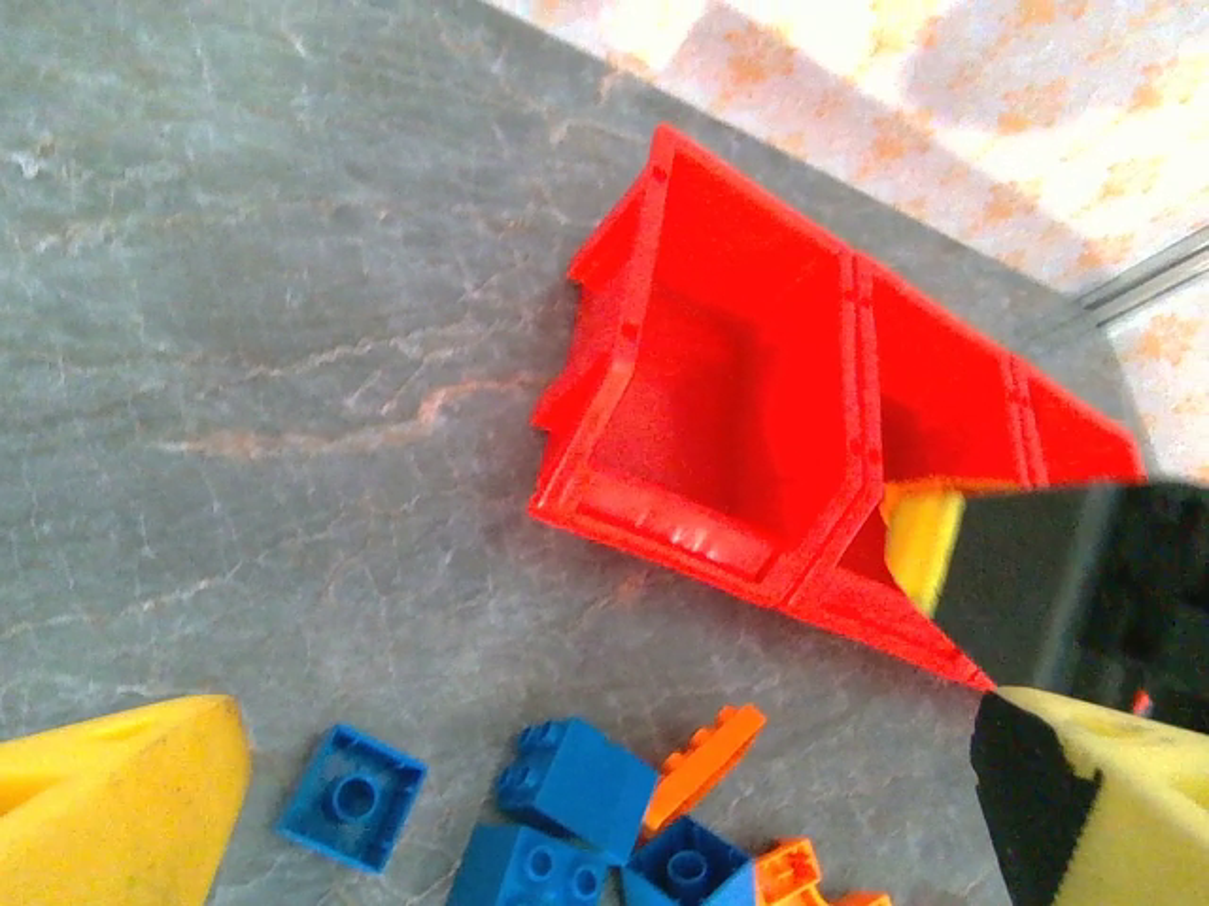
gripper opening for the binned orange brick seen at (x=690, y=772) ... 17 millimetres.
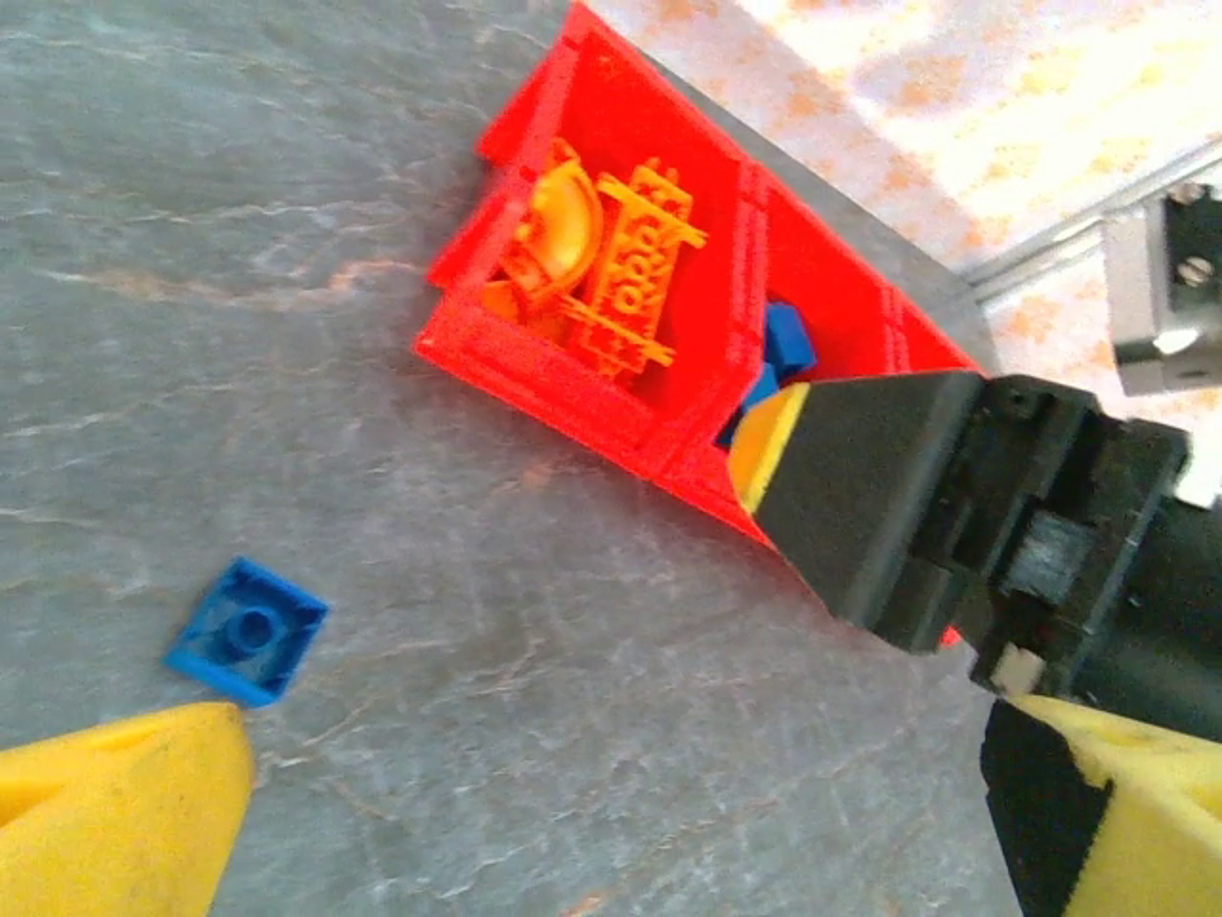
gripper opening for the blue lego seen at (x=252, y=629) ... 32 millimetres.
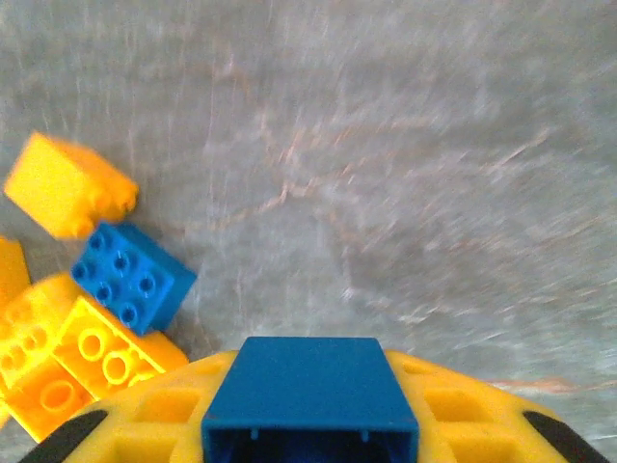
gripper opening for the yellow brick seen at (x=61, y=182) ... 47 millimetres.
